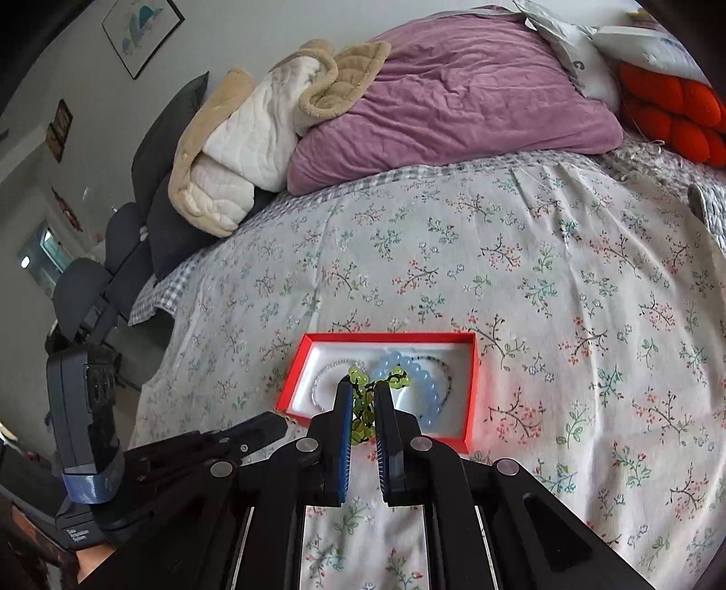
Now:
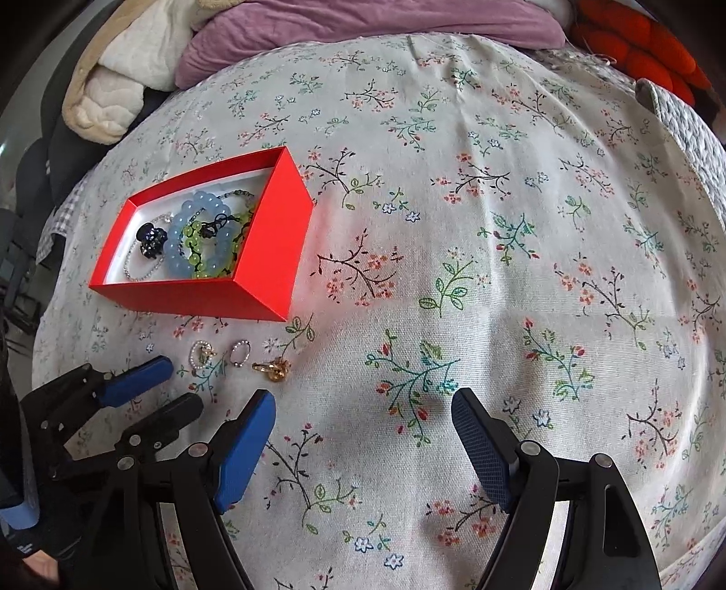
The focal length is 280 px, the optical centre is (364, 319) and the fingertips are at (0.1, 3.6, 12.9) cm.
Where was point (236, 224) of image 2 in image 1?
[440, 390]
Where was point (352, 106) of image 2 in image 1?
[489, 264]
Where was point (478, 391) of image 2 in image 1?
[585, 489]
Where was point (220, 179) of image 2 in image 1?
[413, 343]
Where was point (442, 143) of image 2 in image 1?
[563, 307]
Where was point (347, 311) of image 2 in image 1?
[512, 447]
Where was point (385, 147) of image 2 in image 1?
[525, 314]
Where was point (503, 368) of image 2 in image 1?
[599, 473]
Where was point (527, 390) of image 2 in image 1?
[612, 484]
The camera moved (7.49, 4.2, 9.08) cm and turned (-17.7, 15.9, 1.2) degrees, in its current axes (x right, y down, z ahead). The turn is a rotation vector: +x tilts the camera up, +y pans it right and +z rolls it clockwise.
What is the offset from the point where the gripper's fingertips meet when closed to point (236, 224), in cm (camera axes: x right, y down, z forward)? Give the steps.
Match in image 1: (440, 390)
Lens distortion: too large to triangulate
Depth ≈ 14.5 cm
Right of the camera ≈ -7.5 cm
Down from the camera ≈ -5.5 cm
Offset = (right, down, depth) - fingertips = (-7.5, -5.5, 14.5) - (0.1, 3.6, 12.9) = (-7.6, -9.1, 1.6) cm
Between the fingers? no
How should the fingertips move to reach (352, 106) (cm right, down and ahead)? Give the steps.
Match in image 1: (489, 264)
Lens distortion: too large to triangulate
Depth ≈ 21.5 cm
Right of the camera ≈ -1.2 cm
Down from the camera ≈ -20.7 cm
Offset = (right, down, depth) - fingertips = (-1.2, -20.7, 21.5) - (0.1, 3.6, 12.9) = (-1.3, -24.3, 8.6) cm
Between the fingers? no
